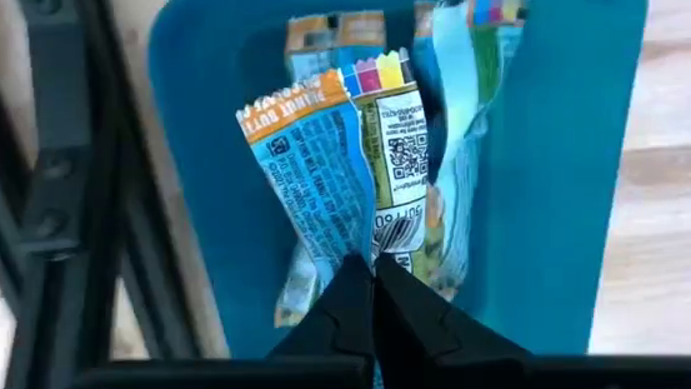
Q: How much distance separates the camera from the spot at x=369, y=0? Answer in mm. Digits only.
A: 158
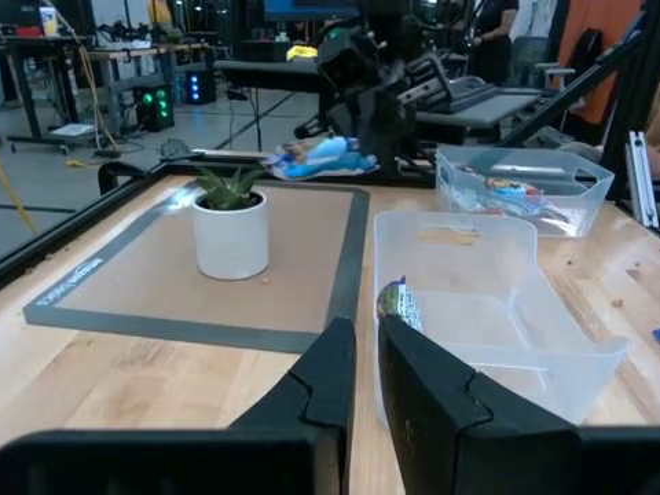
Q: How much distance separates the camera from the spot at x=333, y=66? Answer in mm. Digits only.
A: 484
